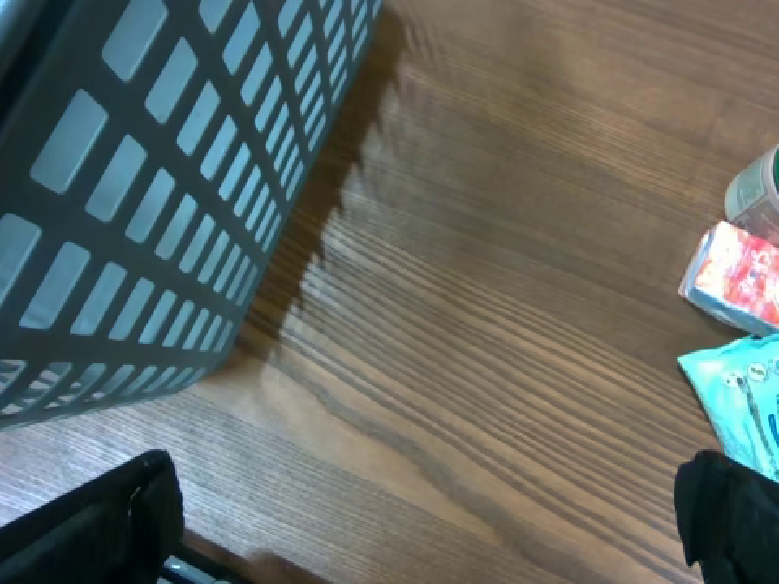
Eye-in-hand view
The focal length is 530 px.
Need to know: does aligning with the teal packet at (753, 375) require a leftward move of the jaws?
A) Yes B) No
Answer:
B
By how much should the gripper move forward to bring its tips level with the teal packet at (753, 375)?
A) 66.4 centimetres B) 36.7 centimetres C) 20.3 centimetres
Answer:
C
